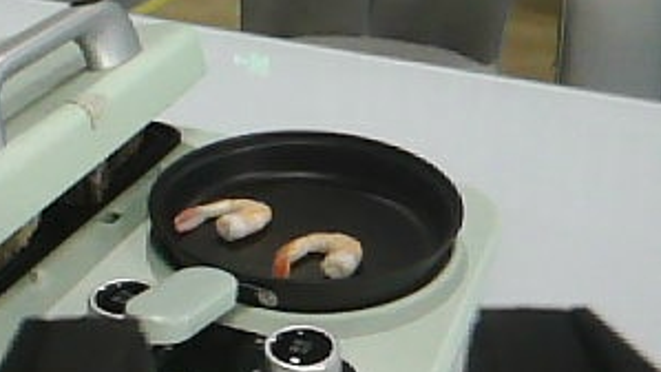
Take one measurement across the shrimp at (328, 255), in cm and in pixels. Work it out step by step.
Physical size ≈ 4.3 cm
Edge pixels: (275, 255), (361, 255)
Apparent size = 361 − 275 = 86 px
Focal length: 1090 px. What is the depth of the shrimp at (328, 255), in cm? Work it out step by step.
Depth = focal length × physical size / apparent size = 1090 × 4.3 / 86 = 54.5 cm
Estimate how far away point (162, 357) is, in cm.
46.4
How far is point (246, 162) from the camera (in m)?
0.622
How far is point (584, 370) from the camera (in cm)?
9.8
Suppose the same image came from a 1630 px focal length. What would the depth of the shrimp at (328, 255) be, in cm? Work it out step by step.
Depth = focal length × physical size / apparent size = 1630 × 4.3 / 86 = 81.5 cm
